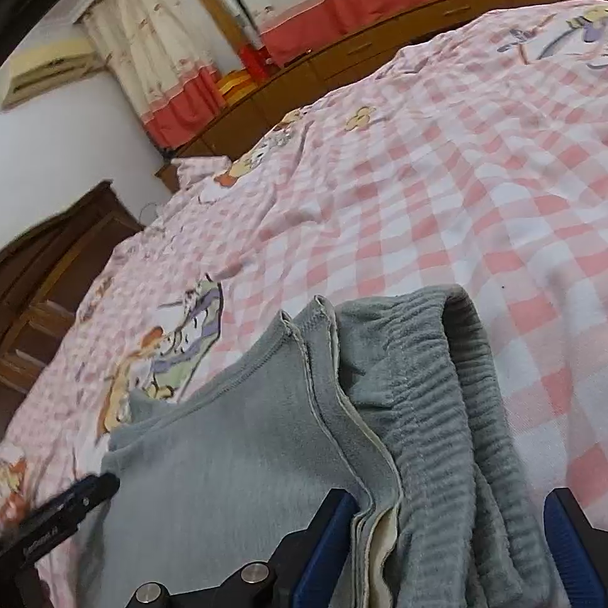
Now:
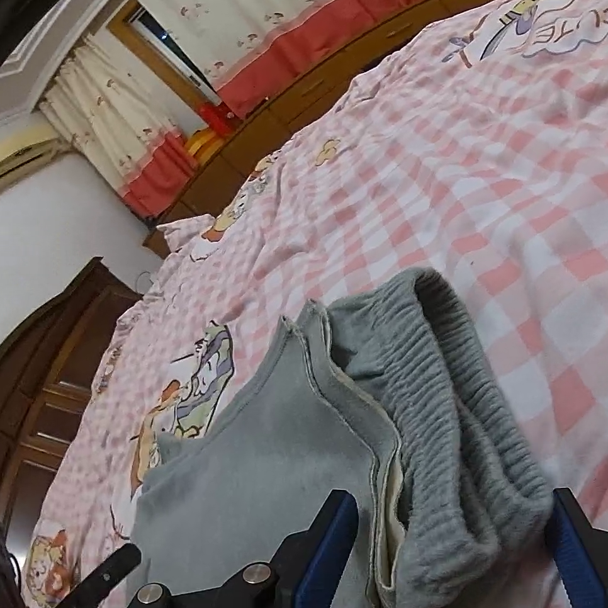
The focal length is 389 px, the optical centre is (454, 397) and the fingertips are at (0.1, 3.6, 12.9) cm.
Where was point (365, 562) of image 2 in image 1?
out of view
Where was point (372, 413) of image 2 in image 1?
[377, 458]
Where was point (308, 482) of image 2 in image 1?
[290, 503]
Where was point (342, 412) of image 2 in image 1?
[342, 447]
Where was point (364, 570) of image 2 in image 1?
out of view
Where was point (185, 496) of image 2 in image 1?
[151, 465]
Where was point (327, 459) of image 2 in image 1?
[316, 485]
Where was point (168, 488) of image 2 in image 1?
[135, 454]
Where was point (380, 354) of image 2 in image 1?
[392, 384]
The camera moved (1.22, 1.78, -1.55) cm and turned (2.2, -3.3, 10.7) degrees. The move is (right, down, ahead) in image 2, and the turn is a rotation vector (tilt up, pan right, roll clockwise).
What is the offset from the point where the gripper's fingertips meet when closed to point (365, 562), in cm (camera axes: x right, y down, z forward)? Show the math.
In image 1: out of view, so can't triangulate
Estimated depth ≈ 12.1 cm
Right of the camera ≈ -3.0 cm
Down from the camera ≈ 5.6 cm
From the fingertips = (right, down, depth) − fingertips = (-3.0, 5.6, 12.1) − (0.1, 3.6, 12.9) = (-3.1, 2.0, -0.8) cm
Between the fingers? maybe
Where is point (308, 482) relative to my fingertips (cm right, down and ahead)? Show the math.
In image 1: (290, 503)
Lens distortion: too large to triangulate
Estimated depth ≈ 14.3 cm
Right of the camera ≈ -5.8 cm
Down from the camera ≈ 3.3 cm
From the fingertips = (right, down, depth) − fingertips = (-5.8, 3.3, 14.3) − (0.1, 3.6, 12.9) = (-5.9, -0.3, 1.4) cm
Between the fingers? no
